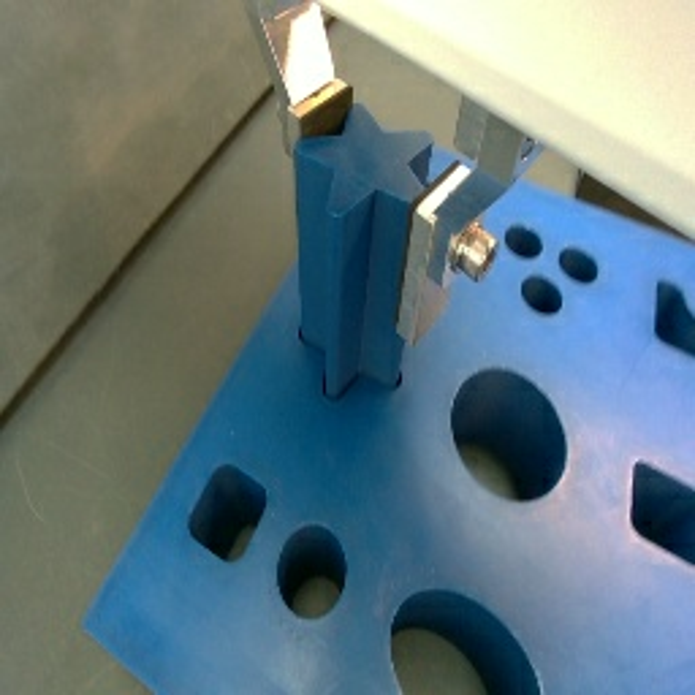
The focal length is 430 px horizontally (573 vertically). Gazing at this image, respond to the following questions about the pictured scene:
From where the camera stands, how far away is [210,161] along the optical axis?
32.7 cm

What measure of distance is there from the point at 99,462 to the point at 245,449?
0.331 feet

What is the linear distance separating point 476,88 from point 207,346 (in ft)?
0.646

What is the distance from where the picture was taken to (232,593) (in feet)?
0.451

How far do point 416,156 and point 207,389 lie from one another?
154mm

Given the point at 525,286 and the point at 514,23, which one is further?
the point at 525,286

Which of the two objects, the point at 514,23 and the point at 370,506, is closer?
the point at 514,23

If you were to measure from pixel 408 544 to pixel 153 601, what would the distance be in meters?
0.085

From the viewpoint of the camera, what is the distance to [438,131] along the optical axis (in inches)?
13.30

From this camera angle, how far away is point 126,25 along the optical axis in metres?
0.280

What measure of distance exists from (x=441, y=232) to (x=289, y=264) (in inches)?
7.01

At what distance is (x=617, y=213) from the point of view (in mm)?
293

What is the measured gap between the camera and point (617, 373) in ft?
0.571

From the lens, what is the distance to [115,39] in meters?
0.274

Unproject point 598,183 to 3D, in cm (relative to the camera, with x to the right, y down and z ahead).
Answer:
(18.0, -8.7, 29.2)

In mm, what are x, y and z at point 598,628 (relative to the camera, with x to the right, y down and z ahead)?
(81, 65, 132)

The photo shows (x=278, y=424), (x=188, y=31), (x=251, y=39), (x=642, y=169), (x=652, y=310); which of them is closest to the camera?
(x=642, y=169)

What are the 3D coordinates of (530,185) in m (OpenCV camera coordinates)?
(0.104, -0.067, 0.229)

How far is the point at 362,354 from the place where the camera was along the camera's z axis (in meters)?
0.160

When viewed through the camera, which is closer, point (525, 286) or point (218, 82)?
point (525, 286)

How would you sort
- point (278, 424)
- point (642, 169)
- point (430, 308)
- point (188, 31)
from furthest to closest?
point (188, 31) > point (278, 424) > point (430, 308) > point (642, 169)

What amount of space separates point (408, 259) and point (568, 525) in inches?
3.63

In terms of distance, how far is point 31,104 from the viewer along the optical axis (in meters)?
0.238
